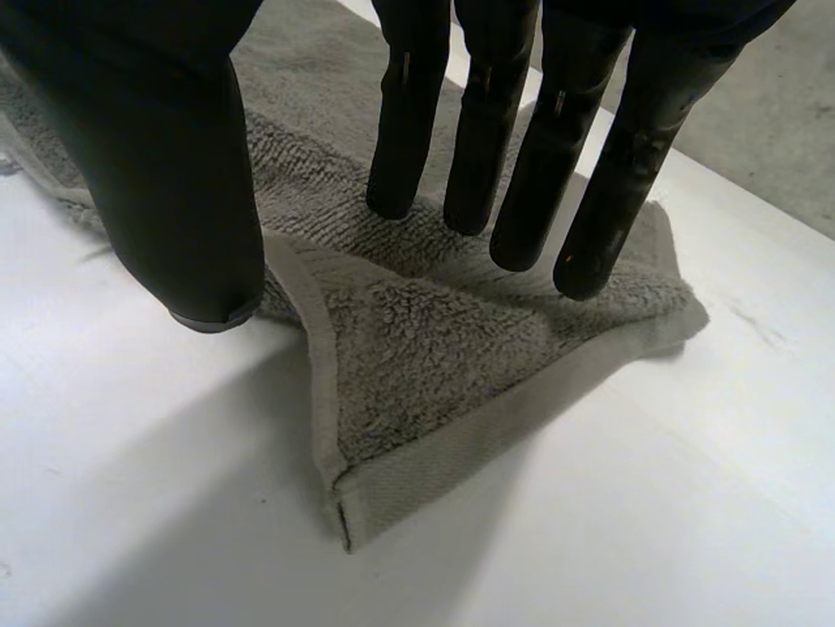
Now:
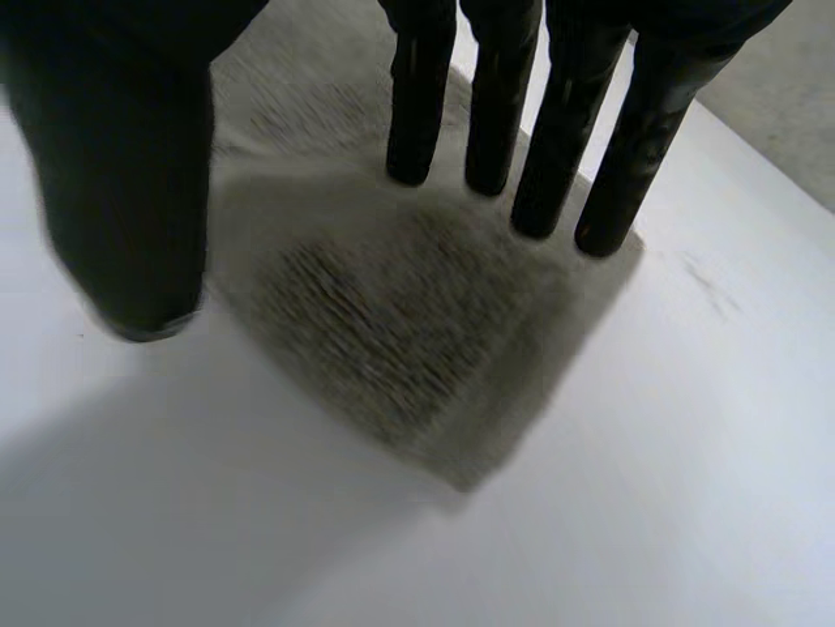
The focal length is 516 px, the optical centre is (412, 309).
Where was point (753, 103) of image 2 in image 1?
[729, 149]
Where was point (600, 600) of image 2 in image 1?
[775, 588]
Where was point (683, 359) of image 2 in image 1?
[758, 388]
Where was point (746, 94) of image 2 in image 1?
[721, 142]
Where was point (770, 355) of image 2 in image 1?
[819, 372]
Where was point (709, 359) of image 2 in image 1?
[776, 384]
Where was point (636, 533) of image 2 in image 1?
[779, 533]
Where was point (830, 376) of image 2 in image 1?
out of view
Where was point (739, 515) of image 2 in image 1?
out of view
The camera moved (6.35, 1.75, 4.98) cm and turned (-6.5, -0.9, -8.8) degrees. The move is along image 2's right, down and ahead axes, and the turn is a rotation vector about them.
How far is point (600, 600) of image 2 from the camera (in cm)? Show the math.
In image 1: (775, 588)
Lens distortion: small
With the camera's turn undone = (775, 588) rotated by (6.5, 0.9, 8.8) degrees = (725, 568)
Parallax in x = 725 - 600 = 125 px
Pixels from centre = 725 - 412 = 313 px
Depth = (focal length * move right - pixels from centre * move ahead) / parallax = (516 * 6.35 - 313 * 4.98) / 125 = (3276.6 - 1558.74) / 125 = 1717.86 / 125 = 13.7 cm
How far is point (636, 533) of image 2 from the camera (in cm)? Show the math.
In image 1: (779, 533)
Lens distortion: small
With the camera's turn undone = (779, 533) rotated by (6.5, 0.9, 8.8) degrees = (741, 520)
Parallax in x = 741 - 636 = 105 px
Pixels from centre = 741 - 412 = 329 px
Depth = (focal length * move right - pixels from centre * move ahead) / parallax = (516 * 6.35 - 329 * 4.98) / 105 = (3276.6 - 1638.42) / 105 = 1638.18 / 105 = 15.6 cm
